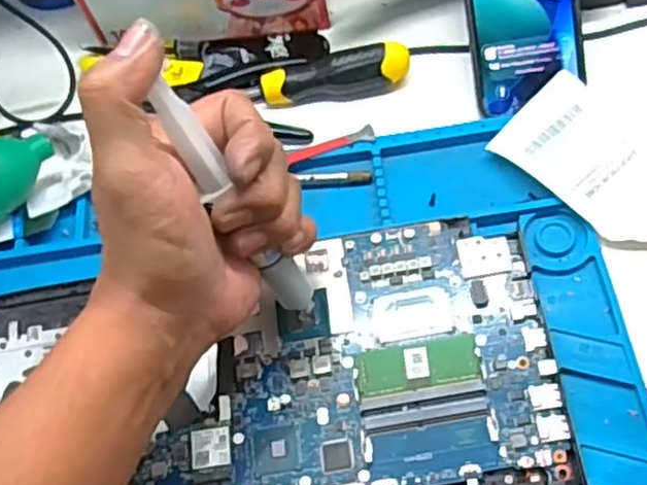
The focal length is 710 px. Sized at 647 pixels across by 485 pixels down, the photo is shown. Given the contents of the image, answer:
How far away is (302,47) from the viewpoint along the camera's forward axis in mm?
566

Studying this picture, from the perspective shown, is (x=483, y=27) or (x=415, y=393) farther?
(x=483, y=27)

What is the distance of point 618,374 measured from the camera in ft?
1.268

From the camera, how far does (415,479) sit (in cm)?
36.2

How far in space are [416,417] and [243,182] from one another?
15.6 cm

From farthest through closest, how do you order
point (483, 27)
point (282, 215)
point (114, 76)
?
point (483, 27)
point (282, 215)
point (114, 76)

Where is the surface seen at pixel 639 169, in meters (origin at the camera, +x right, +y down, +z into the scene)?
(0.208, -0.048, 0.457)

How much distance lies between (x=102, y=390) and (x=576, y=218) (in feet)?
0.973

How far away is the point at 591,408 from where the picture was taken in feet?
1.244

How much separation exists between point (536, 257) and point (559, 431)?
118mm

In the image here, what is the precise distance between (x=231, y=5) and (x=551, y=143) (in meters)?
0.252

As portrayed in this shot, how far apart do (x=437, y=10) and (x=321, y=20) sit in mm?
88

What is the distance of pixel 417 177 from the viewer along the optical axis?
1.569ft

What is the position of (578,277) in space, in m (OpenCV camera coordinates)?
(0.157, 0.022, 0.424)

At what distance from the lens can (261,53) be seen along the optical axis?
56.8cm

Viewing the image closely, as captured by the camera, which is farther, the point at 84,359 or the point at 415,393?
the point at 415,393

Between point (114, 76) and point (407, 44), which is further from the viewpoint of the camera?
point (407, 44)

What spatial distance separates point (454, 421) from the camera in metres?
0.374

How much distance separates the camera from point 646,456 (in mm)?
358

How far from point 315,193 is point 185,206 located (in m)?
0.186

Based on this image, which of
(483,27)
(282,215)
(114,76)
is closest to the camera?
(114,76)

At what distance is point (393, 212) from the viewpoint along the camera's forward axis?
1.519 feet

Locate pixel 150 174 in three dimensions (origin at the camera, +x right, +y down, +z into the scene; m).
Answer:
(-0.068, -0.026, 0.303)
